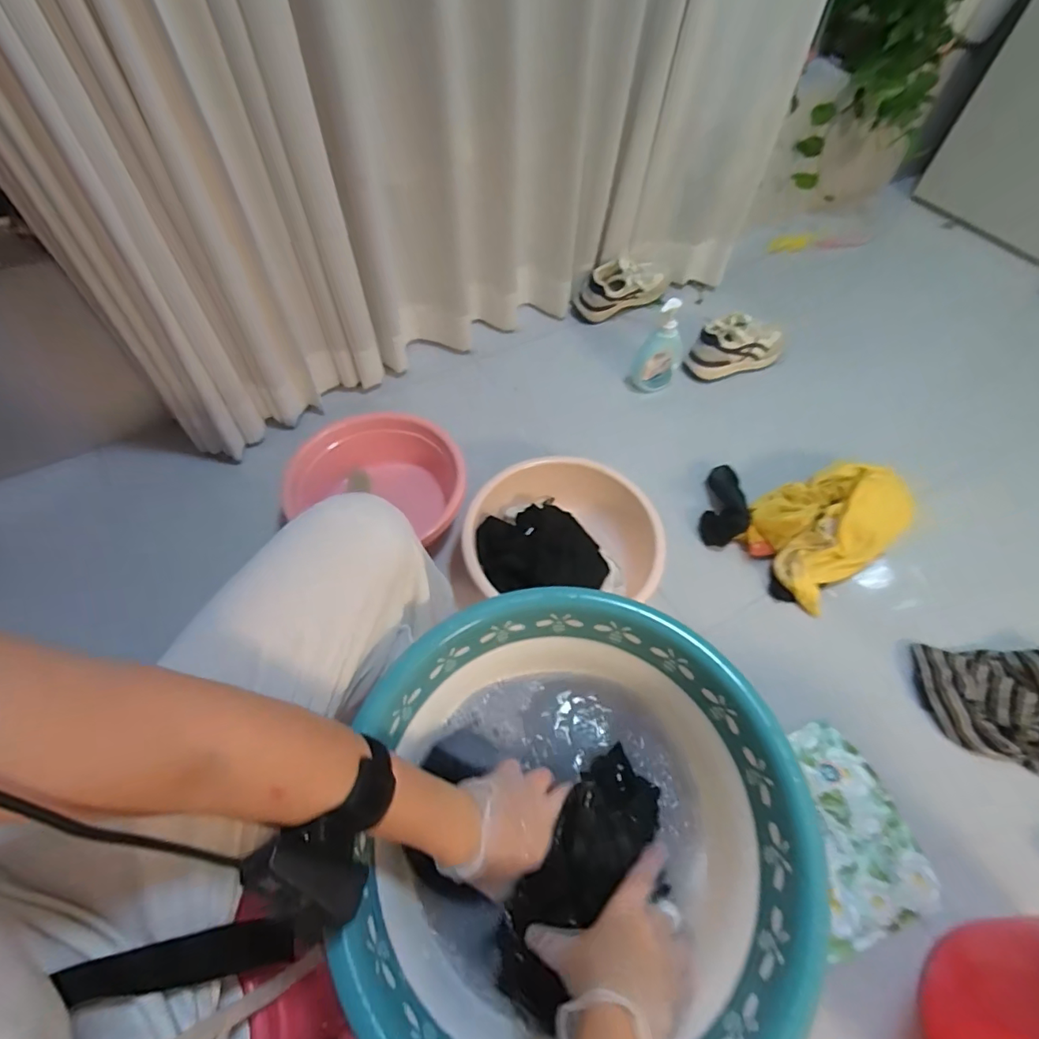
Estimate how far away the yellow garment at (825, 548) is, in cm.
97.1
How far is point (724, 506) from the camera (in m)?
0.980
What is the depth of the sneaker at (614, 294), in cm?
131.7
